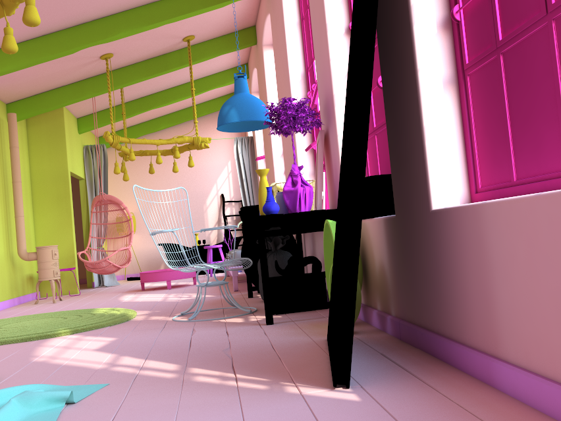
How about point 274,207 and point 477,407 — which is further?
point 274,207

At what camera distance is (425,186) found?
278 cm

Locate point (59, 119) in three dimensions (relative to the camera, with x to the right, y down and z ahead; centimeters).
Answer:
(-379, -156, 1008)

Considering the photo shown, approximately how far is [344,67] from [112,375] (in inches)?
112

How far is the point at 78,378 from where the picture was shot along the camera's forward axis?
3118mm

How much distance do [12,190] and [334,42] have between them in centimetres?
640

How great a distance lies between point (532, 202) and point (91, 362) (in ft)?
8.92

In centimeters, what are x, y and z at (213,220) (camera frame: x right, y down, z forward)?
(-156, 23, 1353)

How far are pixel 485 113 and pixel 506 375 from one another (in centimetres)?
114

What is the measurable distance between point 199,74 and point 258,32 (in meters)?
2.25

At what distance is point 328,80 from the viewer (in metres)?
4.62

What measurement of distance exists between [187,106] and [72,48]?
6121 millimetres

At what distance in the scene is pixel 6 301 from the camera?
27.1 ft

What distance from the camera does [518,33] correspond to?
2245mm

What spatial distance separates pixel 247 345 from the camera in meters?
3.58

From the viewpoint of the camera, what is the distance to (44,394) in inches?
99.1

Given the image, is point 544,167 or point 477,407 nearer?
point 477,407

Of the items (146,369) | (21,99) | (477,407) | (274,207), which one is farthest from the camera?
(21,99)

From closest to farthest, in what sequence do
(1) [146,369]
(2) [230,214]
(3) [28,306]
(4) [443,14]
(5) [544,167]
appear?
(5) [544,167], (4) [443,14], (1) [146,369], (3) [28,306], (2) [230,214]

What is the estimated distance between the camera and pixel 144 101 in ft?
37.1

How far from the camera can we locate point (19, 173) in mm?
8589

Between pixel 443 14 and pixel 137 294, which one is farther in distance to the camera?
pixel 137 294

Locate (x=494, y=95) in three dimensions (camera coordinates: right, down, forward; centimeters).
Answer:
(92, -49, 248)
